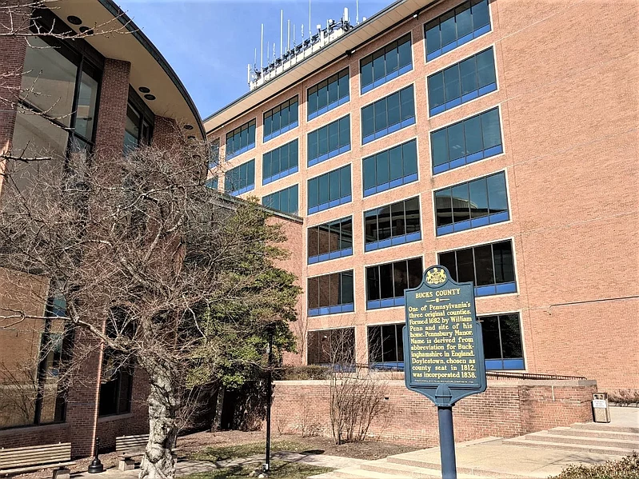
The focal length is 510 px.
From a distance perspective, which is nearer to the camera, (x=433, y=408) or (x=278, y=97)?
(x=433, y=408)

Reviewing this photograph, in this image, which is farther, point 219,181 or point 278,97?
point 278,97

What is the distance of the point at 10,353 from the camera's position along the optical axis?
13.2 metres

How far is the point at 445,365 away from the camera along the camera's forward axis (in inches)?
304

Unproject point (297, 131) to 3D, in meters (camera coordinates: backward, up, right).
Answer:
(-39.25, 8.38, -1.68)

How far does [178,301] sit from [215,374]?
41.0 feet

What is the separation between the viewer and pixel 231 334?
17.8 metres

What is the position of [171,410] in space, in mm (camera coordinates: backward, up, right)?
(-9620, -3254, -2814)

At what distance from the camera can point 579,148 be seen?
23834mm

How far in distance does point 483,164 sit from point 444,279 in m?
21.0

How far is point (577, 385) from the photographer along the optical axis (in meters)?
15.0

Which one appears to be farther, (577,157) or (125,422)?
(577,157)

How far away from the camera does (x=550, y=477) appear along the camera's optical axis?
342 inches

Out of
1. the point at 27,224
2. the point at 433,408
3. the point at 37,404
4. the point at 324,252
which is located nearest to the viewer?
the point at 27,224

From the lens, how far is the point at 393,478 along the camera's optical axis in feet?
33.3

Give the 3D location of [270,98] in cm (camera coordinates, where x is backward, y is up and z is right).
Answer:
(-4203, 1170, -405)

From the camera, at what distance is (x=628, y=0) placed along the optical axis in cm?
2366

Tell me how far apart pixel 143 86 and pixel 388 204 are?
56.0ft

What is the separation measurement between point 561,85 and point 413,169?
913 centimetres

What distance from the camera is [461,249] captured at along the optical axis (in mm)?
27416

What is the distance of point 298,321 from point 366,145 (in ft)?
41.2

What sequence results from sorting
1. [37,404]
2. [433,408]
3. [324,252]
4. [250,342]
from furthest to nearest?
[324,252]
[250,342]
[433,408]
[37,404]

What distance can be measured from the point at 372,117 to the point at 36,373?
85.7 ft
